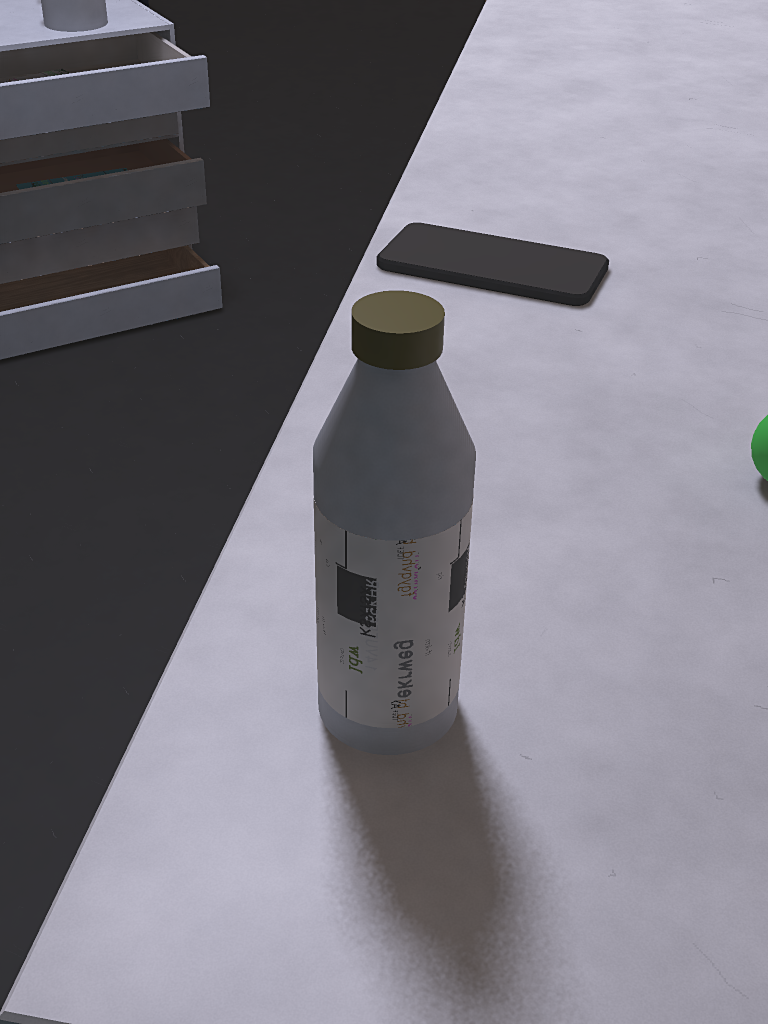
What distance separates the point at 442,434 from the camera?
399 millimetres

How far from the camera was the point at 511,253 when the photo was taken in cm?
82.7

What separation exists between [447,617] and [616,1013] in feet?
0.466

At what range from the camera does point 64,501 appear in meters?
1.659

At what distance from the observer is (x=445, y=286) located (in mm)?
803

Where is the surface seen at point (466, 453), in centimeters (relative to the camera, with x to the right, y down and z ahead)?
(2.8, -2.0, 41.0)

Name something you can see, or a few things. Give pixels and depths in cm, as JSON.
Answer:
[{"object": "phone", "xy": [495, 263], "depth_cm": 81.3}]

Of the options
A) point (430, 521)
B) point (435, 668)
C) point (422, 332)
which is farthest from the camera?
point (435, 668)

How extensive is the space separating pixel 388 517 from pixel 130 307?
170.8cm

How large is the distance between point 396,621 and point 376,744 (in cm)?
6.4

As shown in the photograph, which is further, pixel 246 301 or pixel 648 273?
pixel 246 301

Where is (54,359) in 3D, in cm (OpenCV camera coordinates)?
(-53.7, -24.8, 197.4)

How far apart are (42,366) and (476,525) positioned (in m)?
1.509

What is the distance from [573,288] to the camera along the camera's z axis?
785 mm

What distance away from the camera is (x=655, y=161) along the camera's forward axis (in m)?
0.997

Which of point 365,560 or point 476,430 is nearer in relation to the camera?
point 365,560

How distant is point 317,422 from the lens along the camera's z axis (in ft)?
2.178

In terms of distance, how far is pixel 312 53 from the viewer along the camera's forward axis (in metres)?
3.393
